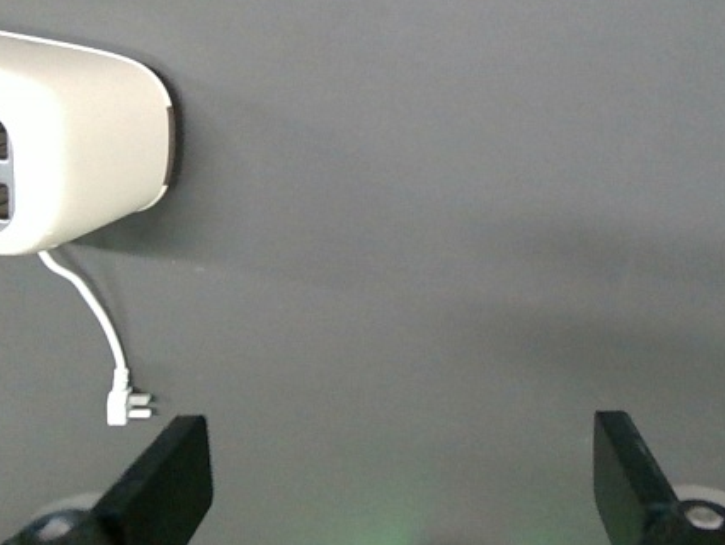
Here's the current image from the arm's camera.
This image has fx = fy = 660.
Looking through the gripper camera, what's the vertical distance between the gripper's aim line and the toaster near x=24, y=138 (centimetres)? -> Up: 8.3 centimeters
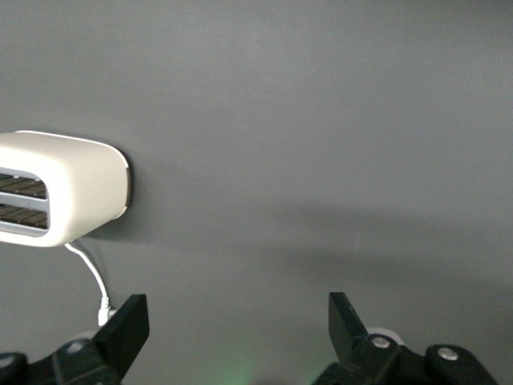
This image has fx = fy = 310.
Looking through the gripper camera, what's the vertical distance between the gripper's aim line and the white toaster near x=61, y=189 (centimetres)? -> Up: 5.0 centimeters
